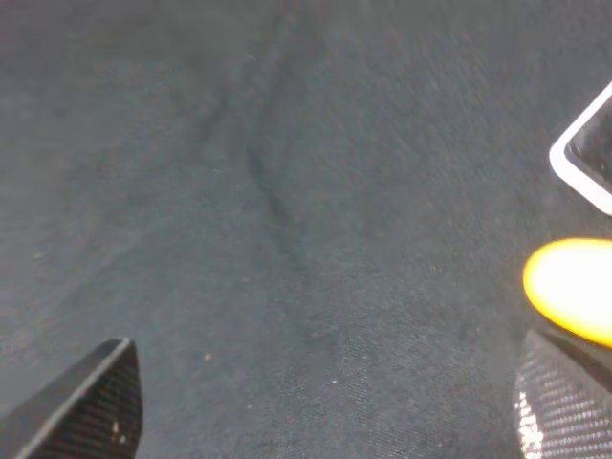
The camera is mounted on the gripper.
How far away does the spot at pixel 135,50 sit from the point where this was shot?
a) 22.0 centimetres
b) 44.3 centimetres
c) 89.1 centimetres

b)

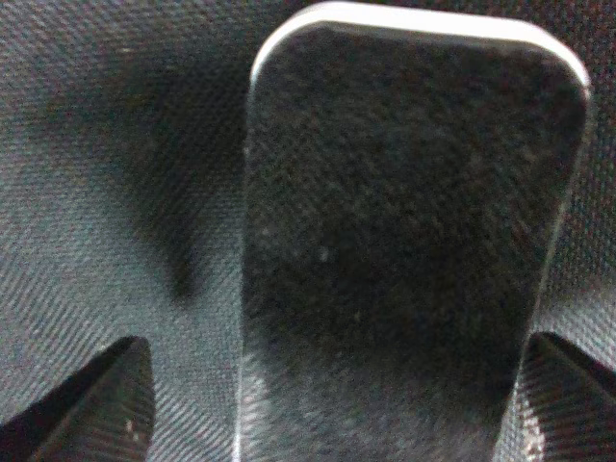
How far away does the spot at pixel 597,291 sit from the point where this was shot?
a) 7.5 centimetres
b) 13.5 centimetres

b)

